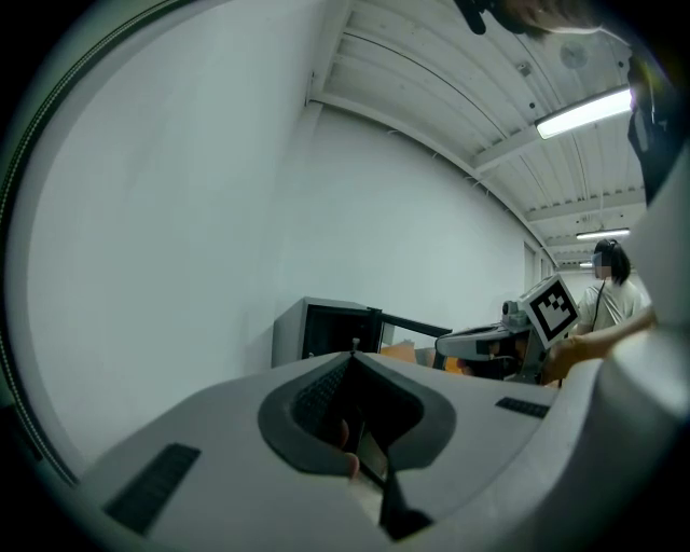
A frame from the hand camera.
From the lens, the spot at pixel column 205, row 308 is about 40.2 centimeters away.
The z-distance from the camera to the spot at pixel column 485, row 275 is 174.1 centimeters.
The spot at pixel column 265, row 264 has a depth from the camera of 93.5 centimeters.
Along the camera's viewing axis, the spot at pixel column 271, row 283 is 94.3 centimeters out.
